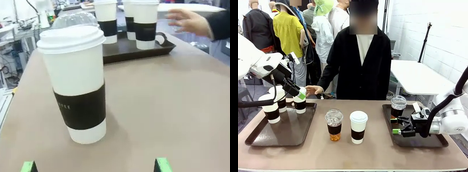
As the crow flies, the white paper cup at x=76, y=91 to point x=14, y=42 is 241.0 cm.
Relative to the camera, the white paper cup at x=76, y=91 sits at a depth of 26.1 cm.
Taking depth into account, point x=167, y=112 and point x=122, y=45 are 43.5 cm apart.
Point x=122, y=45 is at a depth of 75.2 cm.
